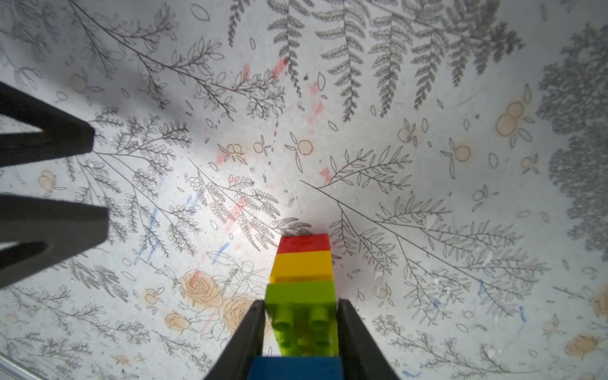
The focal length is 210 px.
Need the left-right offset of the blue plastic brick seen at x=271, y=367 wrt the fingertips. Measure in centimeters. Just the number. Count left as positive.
1.1
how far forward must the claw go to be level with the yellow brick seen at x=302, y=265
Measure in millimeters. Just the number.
20
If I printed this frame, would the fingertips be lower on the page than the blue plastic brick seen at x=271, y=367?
no
